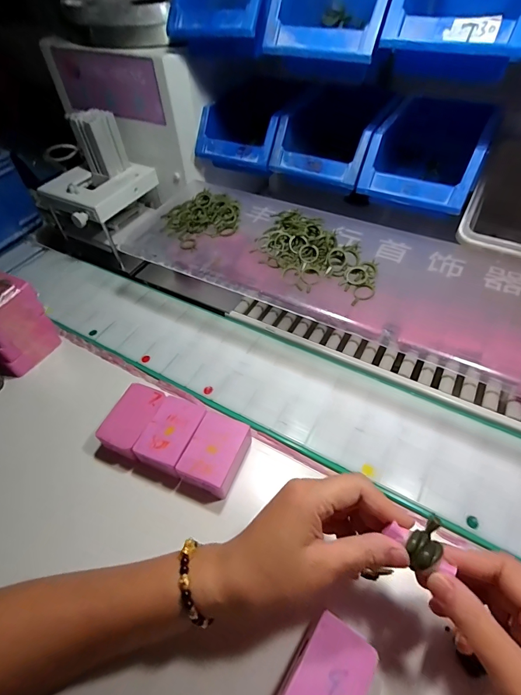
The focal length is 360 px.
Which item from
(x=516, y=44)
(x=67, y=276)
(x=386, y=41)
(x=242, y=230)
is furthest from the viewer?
(x=67, y=276)

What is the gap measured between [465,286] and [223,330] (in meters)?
0.293

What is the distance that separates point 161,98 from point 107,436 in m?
0.442

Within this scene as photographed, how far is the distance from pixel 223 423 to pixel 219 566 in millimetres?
142

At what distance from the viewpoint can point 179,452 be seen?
34.3cm

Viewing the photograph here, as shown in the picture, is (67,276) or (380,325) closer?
(380,325)

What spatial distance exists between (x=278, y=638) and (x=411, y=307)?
0.358 m

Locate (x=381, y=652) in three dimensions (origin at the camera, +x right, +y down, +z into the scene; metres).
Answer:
(0.090, 0.226, 0.267)

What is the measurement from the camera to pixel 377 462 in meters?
0.354

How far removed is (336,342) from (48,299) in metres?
0.409

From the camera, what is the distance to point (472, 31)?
0.305 metres

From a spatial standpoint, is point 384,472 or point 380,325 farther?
point 380,325

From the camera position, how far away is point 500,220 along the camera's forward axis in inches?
19.82

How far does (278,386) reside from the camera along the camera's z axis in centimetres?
40.9

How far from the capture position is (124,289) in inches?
20.69

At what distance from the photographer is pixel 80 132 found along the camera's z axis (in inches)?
20.08

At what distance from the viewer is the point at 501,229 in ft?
1.675

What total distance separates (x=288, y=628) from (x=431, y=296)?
0.362 metres

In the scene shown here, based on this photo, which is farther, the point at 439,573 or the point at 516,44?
the point at 516,44

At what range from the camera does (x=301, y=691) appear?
0.232 m

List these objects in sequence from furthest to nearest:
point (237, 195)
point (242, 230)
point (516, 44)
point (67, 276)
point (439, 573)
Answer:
point (67, 276), point (237, 195), point (242, 230), point (516, 44), point (439, 573)

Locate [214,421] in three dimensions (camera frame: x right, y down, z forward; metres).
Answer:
(-0.046, 0.075, 0.363)

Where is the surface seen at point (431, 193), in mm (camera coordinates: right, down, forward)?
(194, -175, 409)
